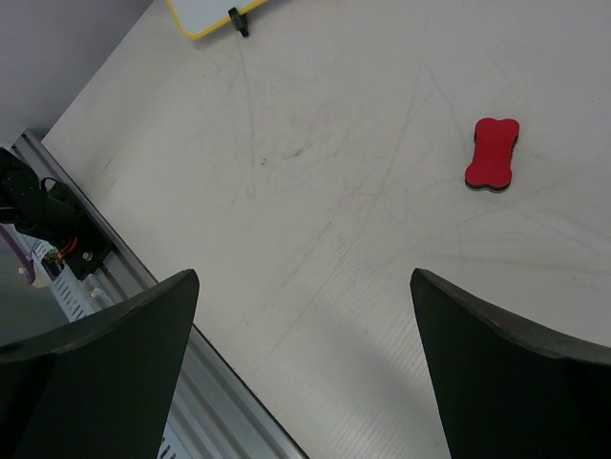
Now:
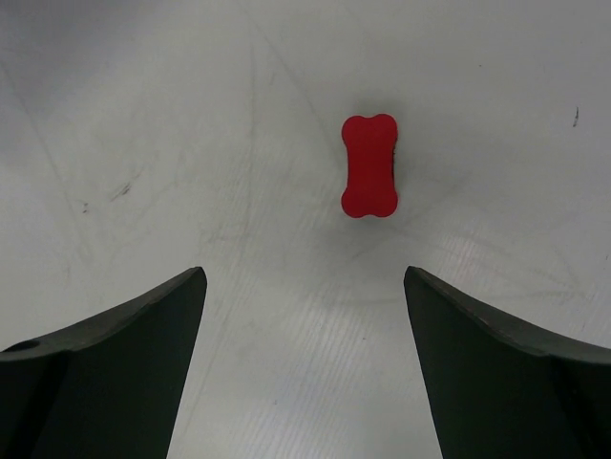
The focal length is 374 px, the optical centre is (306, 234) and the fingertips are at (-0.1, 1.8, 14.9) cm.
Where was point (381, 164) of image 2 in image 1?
[501, 151]
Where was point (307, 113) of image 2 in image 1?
[449, 119]
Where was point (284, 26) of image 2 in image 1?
[444, 67]
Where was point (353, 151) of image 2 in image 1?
[481, 140]
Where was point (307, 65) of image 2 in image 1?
[456, 90]
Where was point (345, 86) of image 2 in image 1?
[481, 104]
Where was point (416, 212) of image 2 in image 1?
[525, 194]
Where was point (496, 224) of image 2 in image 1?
[597, 212]
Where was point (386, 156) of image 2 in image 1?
[506, 146]
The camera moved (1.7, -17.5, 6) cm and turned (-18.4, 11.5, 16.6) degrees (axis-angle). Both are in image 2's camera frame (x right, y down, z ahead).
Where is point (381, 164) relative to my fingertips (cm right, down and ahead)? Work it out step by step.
In image 1: (501, 151)
Lens distortion: small
Corrected for the turn = (501, 151) rotated by (18.4, -11.5, -16.6) degrees = (385, -25)
Shift in y = -25 − 164 = -189 px
Pixels from centre = -25 − 234 = -259 px
Depth = (focal length × move down − pixels from centre × move ahead) / shift = (374 × (-17.5) − (-259) × 6) / (-189) = (-6545 − (-1554)) / (-189) = -4991 / (-189) = 26.4 cm
Right of the camera = (x − centre x) × depth / focal length = (381 − 306) × 26.4 / 374 = 5.3 cm
Down from the camera = (y − centre y) × depth / focal length = (164 − 234) × 26.4 / 374 = -4.9 cm
Offset = (right, down, depth) − fingertips = (5.3, -4.9, 26.4) − (-0.1, 1.8, 14.9) = (5.4, -6.7, 11.5) cm
Would closing now pinch that exact spot? no
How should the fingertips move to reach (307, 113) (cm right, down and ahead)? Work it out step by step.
In image 1: (449, 119)
Lens distortion: small
Corrected for the turn = (449, 119) rotated by (18.4, -11.5, -16.6) degrees = (325, -54)
Shift in y = -54 − 113 = -167 px
Pixels from centre = -54 − 234 = -288 px
Depth = (focal length × move down − pixels from centre × move ahead) / shift = (374 × (-17.5) − (-288) × 6) / (-167) = (-6545 − (-1728)) / (-167) = -4817 / (-167) = 28.8 cm
Right of the camera = (x − centre x) × depth / focal length = (307 − 306) × 28.8 / 374 = 0.1 cm
Down from the camera = (y − centre y) × depth / focal length = (113 − 234) × 28.8 / 374 = -9.3 cm
Offset = (right, down, depth) − fingertips = (0.1, -9.3, 28.8) − (-0.1, 1.8, 14.9) = (0.2, -11.1, 13.9) cm
Would closing now pinch that exact spot? no
